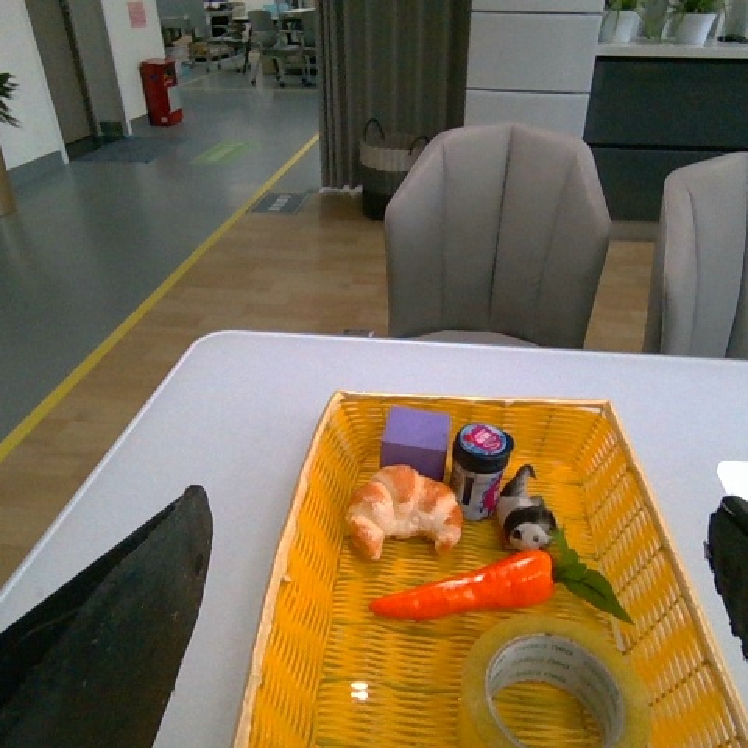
left/right + up/down from the gripper's centerline to the yellowish translucent tape roll located at x=555, y=688
I need it in inches. -> right by 3.9 / down by 12.8
Whether the bright yellow woven basket located at x=290, y=624 is to the gripper's right. Reply YES or NO. -> NO
Given the gripper's current pointing direction, how far ahead of the fingertips is the bright yellow woven basket located at x=290, y=624 (inches)? -> 7.7
